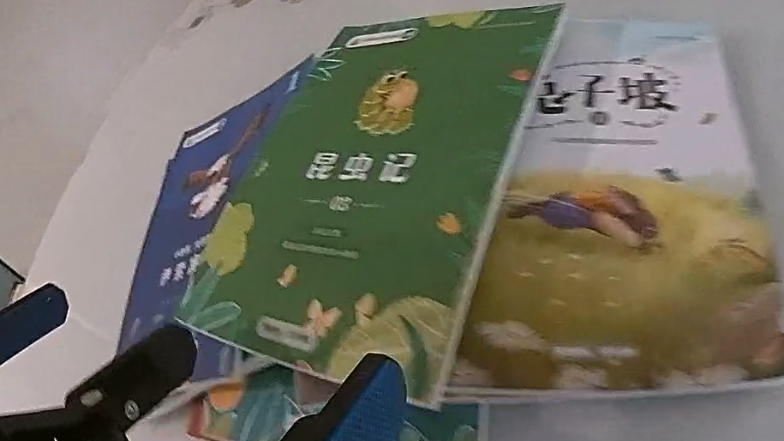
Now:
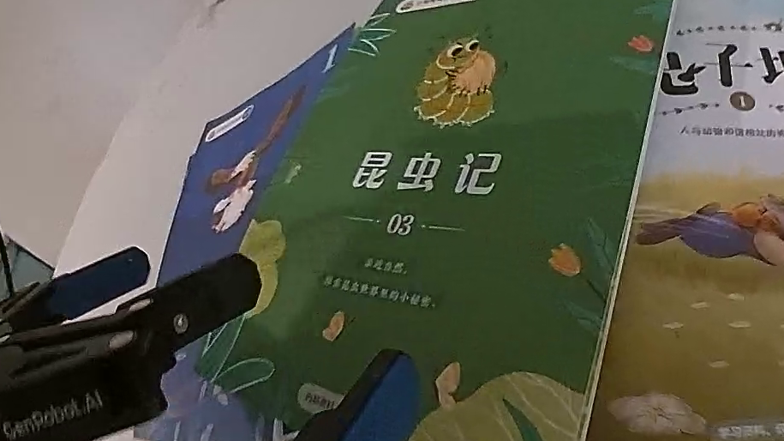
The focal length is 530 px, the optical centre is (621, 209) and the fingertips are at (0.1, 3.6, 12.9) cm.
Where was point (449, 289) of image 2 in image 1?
[371, 246]
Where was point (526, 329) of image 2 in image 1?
[420, 269]
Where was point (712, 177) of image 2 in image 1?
[568, 173]
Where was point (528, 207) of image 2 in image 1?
[429, 189]
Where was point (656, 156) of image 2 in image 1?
[526, 158]
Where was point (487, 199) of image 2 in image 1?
[402, 185]
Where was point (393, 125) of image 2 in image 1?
[339, 133]
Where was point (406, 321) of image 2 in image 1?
[340, 269]
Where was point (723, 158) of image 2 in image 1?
[578, 159]
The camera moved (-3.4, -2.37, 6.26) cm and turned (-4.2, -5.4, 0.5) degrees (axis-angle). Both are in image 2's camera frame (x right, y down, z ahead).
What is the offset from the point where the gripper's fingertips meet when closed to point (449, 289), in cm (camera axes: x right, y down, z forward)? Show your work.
Match in image 1: (371, 246)
Lens distortion: significant, but it mostly cancels in the depth
Corrected for the turn = (371, 246) rotated by (4.2, 5.4, -0.5) degrees = (430, 208)
Parallax in y = 208 - 289 = -81 px
Pixels from centre = 208 - 209 = -1 px
Depth = (focal length * move down - pixels from centre * move ahead) / parallax = (530 * (-2.37) - (-1) * 6.26) / (-81) = (-1256.1 - (-6.26)) / (-81) = -1249.84 / (-81) = 15.4 cm
Right of the camera: about -5.3 cm
Down from the camera: about 2.4 cm
From the fingertips = (right, down, depth) - fingertips = (-5.3, 2.4, 15.4) - (0.1, 3.6, 12.9) = (-5.4, -1.2, 2.5) cm
Would the fingertips close on that exact spot? no
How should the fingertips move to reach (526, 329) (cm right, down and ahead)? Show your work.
Match in image 1: (420, 269)
Lens distortion: small
Corrected for the turn = (420, 269) rotated by (4.2, 5.4, -0.5) degrees = (477, 230)
Parallax in y = 230 - 329 = -99 px
Pixels from centre = 230 - 209 = 21 px
Depth = (focal length * move down - pixels from centre * move ahead) / parallax = (530 * (-2.37) - 21 * 6.26) / (-99) = (-1256.1 - 131.46) / (-99) = -1387.56 / (-99) = 14.0 cm
Right of the camera: about -2.6 cm
Down from the camera: about 3.3 cm
From the fingertips = (right, down, depth) - fingertips = (-2.6, 3.3, 14.0) - (0.1, 3.6, 12.9) = (-2.7, -0.3, 1.1) cm
Would the fingertips close on that exact spot? maybe
